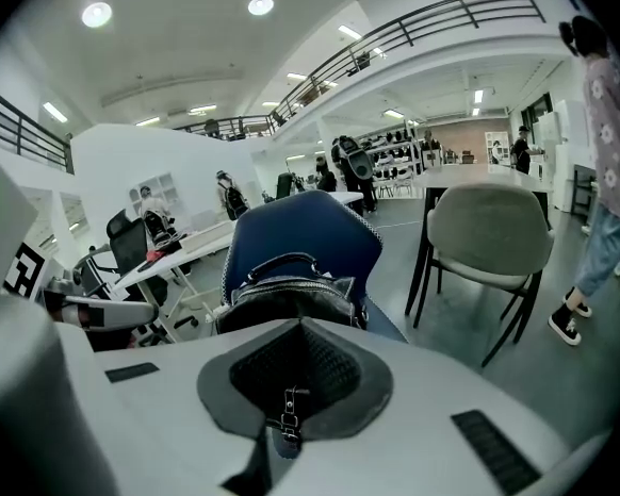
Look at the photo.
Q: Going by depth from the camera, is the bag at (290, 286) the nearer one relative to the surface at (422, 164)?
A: Yes
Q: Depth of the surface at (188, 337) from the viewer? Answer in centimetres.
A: 105.8 cm from the camera.
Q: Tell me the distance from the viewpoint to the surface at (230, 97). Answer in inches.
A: That's 131.2 in.
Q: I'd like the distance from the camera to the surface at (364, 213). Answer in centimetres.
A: The camera is 302.3 cm from the surface at (364, 213).
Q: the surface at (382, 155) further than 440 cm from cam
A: No
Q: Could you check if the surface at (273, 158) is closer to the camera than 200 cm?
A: No
